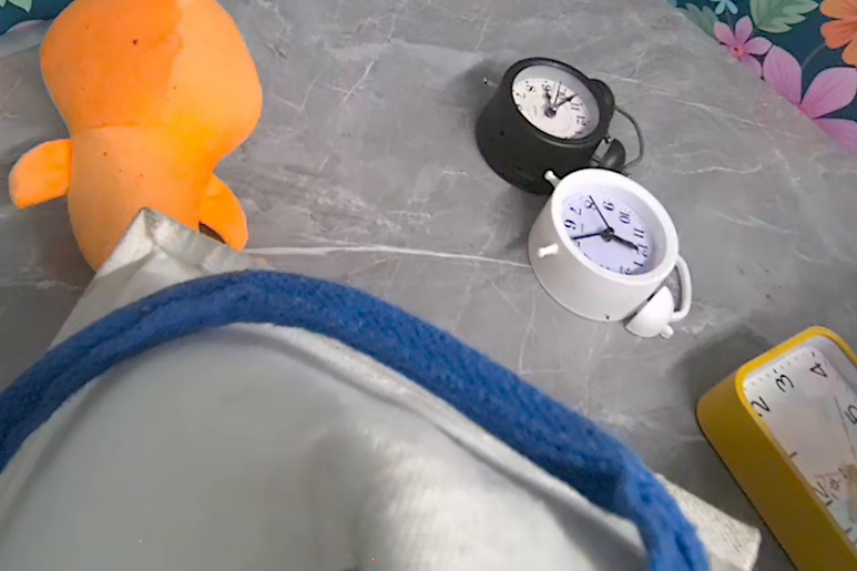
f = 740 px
- Verify: width of the black alarm clock at <547, 114> > 42 mm? True or false?
- True
- farther from camera: the black alarm clock at <547, 114> or the orange plush toy at <148, 68>?
- That would be the black alarm clock.
